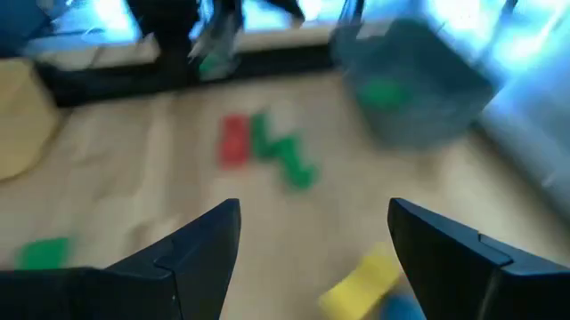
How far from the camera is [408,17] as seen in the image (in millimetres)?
408

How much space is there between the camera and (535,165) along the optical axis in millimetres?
315

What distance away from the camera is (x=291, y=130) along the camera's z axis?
0.378 m

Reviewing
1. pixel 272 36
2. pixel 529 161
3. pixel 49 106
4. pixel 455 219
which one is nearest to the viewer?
pixel 455 219

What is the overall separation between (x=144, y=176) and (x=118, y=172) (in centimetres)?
3.4

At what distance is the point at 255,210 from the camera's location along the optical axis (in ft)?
0.990

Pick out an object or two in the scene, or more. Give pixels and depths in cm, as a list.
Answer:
- yellow block (362, 280): 24.0 cm

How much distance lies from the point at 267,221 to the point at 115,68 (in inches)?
14.27

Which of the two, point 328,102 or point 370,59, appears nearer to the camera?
point 328,102

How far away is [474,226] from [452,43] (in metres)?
0.230

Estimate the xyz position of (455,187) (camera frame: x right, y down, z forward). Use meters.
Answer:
(0.178, 0.029, 0.313)

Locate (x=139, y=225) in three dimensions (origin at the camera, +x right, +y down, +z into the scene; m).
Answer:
(-0.154, 0.066, 0.294)

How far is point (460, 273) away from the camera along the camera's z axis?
0.069 m

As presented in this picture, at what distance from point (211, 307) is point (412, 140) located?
300 mm

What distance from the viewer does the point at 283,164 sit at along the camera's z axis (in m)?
0.326

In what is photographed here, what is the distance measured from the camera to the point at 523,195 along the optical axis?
303 millimetres

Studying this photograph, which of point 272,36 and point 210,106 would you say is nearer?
point 210,106

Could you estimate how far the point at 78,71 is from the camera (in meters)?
0.420
